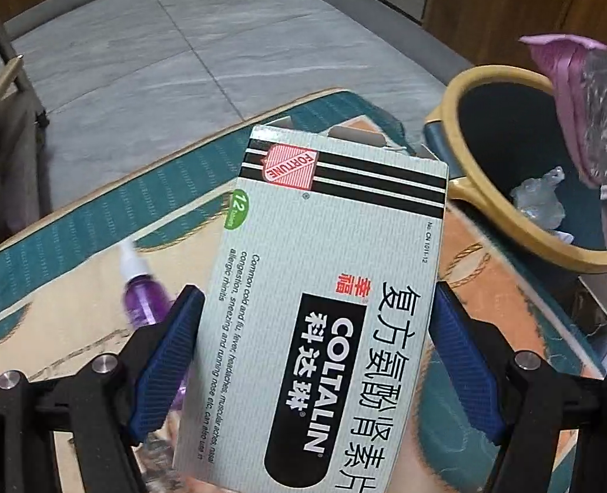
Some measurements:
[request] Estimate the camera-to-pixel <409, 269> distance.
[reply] 11 centimetres
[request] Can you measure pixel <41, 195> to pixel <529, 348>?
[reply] 77 centimetres
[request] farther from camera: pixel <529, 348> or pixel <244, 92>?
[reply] Pixel <244, 92>
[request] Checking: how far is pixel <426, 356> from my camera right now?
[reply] 22 centimetres
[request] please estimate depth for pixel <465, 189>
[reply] 26 centimetres
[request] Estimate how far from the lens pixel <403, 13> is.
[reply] 69 centimetres
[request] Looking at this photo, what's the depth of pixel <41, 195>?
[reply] 57 centimetres
